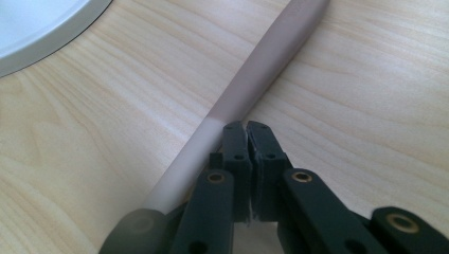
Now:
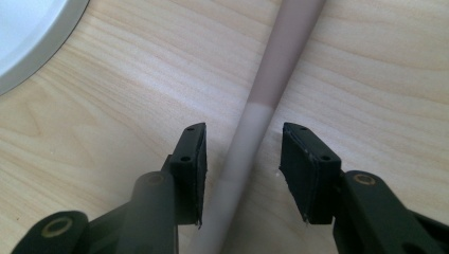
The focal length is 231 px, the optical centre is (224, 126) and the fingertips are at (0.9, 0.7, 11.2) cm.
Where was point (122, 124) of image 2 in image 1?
[83, 127]
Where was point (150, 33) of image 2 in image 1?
[138, 53]
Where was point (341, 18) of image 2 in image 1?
[313, 65]
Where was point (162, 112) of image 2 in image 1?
[126, 122]
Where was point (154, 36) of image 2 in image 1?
[140, 56]
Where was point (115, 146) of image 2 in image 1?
[69, 148]
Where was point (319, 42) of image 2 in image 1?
[290, 82]
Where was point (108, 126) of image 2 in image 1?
[69, 127]
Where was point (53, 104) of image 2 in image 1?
[24, 99]
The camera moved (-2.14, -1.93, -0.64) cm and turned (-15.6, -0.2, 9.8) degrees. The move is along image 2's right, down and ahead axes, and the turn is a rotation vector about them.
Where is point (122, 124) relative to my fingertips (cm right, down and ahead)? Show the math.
In image 1: (83, 127)
Lens distortion: small
Corrected for the turn = (83, 127) rotated by (15.6, 0.2, -9.8) degrees = (78, 88)
Shift in x = 78 − 122 = -44 px
Pixels from centre = 78 − 224 = -146 px
Depth = (focal length × move right − pixels from centre × move ahead) / shift = (231 × (-2.14) − (-146) × (-0.64)) / (-44) = (-494.34 − 93.44) / (-44) = -587.78 / (-44) = 13.4 cm
Right of the camera = (x − centre x) × depth / focal length = (122 − 224) × 13.4 / 231 = -5.9 cm
Down from the camera = (y − centre y) × depth / focal length = (124 − 126) × 13.4 / 231 = -0.1 cm
From the fingertips = (right, down, depth) − fingertips = (-5.9, -0.1, 13.4) − (0.9, 0.7, 11.2) = (-6.8, -0.8, 2.2) cm
Between the fingers? no
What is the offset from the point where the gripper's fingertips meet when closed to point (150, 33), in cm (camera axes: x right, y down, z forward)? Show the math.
In image 1: (138, 53)
Lens distortion: small
Corrected for the turn = (138, 53) rotated by (15.6, 0.2, -9.8) degrees = (110, -5)
Shift in x = 110 − 150 = -40 px
Pixels from centre = 110 − 224 = -114 px
Depth = (focal length × move right − pixels from centre × move ahead) / shift = (231 × (-2.14) − (-114) × (-0.64)) / (-40) = (-494.34 − 72.96) / (-40) = -567.3 / (-40) = 14.2 cm
Right of the camera = (x − centre x) × depth / focal length = (150 − 224) × 14.2 / 231 = -4.5 cm
Down from the camera = (y − centre y) × depth / focal length = (33 − 126) × 14.2 / 231 = -5.7 cm
From the fingertips = (right, down, depth) − fingertips = (-4.5, -5.7, 14.2) − (0.9, 0.7, 11.2) = (-5.4, -6.4, 3.0) cm
Between the fingers? no
